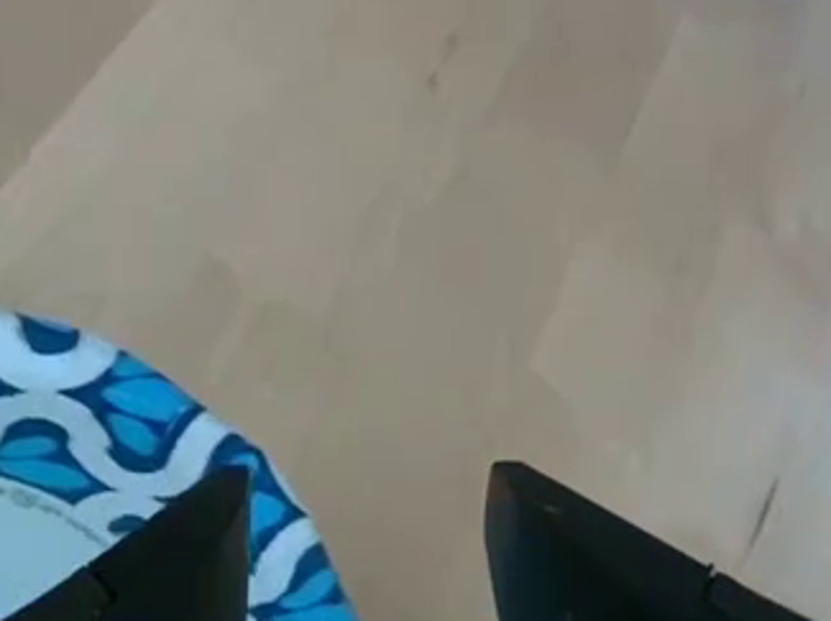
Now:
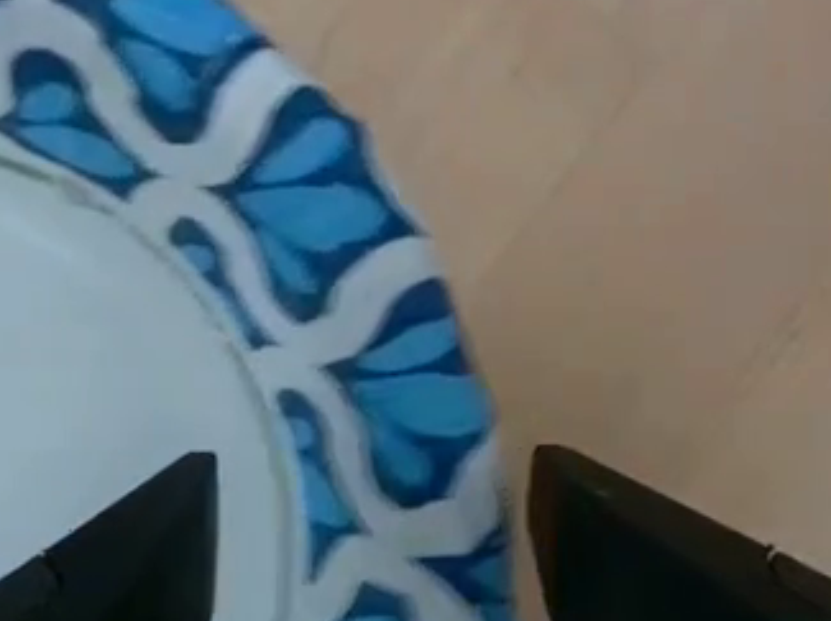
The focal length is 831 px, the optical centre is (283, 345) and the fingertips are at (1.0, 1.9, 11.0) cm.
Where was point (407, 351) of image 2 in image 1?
[310, 592]
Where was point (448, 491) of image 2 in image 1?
out of view
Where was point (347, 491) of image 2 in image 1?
out of view
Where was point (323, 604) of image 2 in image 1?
out of view
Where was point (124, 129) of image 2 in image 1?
[90, 463]
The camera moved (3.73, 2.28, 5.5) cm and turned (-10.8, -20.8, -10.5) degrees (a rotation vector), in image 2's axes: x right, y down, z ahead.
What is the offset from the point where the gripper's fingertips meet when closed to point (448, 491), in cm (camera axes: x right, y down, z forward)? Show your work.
Same point in image 1: out of view, so can't triangulate
Depth by eye ~ 10.4 cm
Right of the camera = (x - centre x) * depth / focal length = (448 - 283) * 10.4 / 831 = 2.1 cm
Down from the camera = (y - centre y) * depth / focal length = (491 - 345) * 10.4 / 831 = 1.8 cm
Offset = (right, down, depth) - fingertips = (2.1, 1.8, 10.4) - (1.0, 1.9, 11.0) = (1.1, -0.1, -0.6) cm
Between the fingers? yes
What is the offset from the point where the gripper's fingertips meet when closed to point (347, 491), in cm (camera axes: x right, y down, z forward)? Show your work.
Same point in image 1: out of view, so can't triangulate
Depth by eye ~ 11.1 cm
Right of the camera = (x - centre x) * depth / focal length = (347 - 283) * 11.1 / 831 = 0.9 cm
Down from the camera = (y - centre y) * depth / focal length = (491 - 345) * 11.1 / 831 = 2.0 cm
Offset = (right, down, depth) - fingertips = (0.9, 2.0, 11.1) - (1.0, 1.9, 11.0) = (-0.1, 0.1, 0.1) cm
Between the fingers? yes
